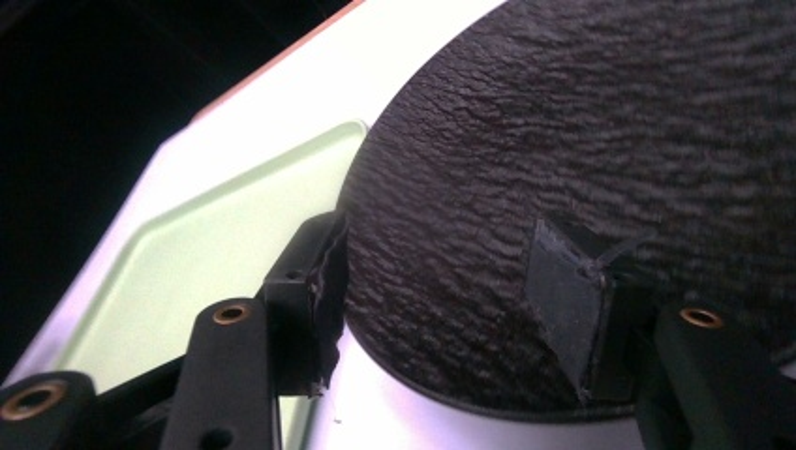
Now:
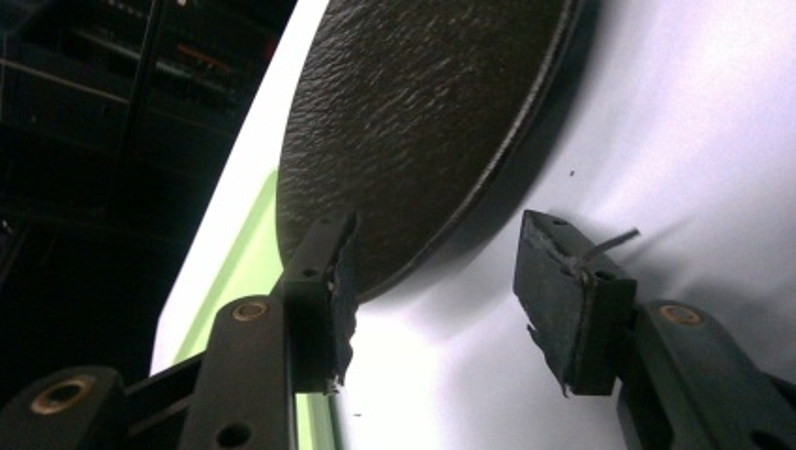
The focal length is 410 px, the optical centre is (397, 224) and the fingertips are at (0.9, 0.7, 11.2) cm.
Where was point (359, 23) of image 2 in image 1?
[532, 48]
